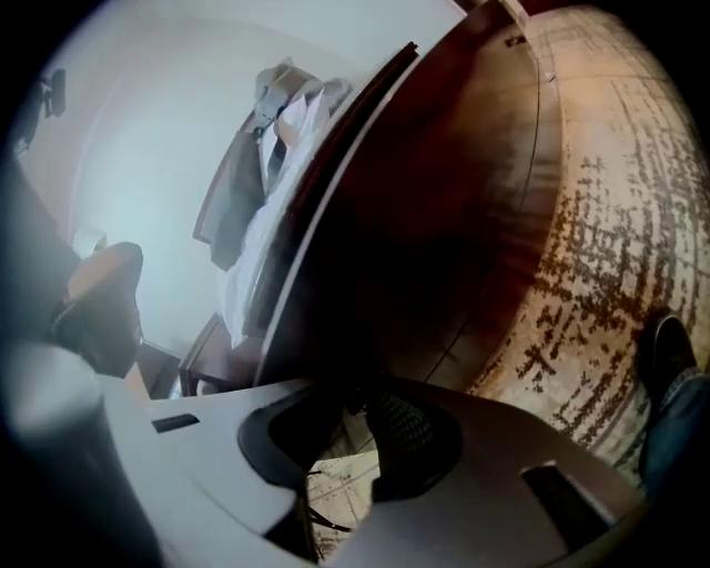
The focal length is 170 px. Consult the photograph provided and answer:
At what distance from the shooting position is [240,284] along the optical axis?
1.492 ft

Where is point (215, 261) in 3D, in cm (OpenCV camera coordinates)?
(-43.1, -8.5, 43.1)

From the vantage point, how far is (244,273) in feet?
1.428

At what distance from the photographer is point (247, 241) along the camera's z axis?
0.455 meters

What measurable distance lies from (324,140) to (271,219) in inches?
8.62

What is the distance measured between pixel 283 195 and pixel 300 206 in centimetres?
12.4

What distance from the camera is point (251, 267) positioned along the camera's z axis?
0.399 m

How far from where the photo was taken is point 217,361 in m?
0.611

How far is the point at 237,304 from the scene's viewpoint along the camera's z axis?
1.514ft

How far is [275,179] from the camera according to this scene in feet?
1.278

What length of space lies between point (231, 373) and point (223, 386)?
7.0 cm

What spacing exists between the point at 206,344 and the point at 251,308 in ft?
1.991

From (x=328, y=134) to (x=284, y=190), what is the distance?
0.175m

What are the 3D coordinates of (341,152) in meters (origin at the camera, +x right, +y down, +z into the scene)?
(-0.027, -0.268, 0.277)

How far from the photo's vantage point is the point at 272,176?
384 mm

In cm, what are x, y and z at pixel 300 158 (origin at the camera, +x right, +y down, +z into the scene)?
(-13.8, -32.9, 35.1)

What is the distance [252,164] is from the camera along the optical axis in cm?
40.8
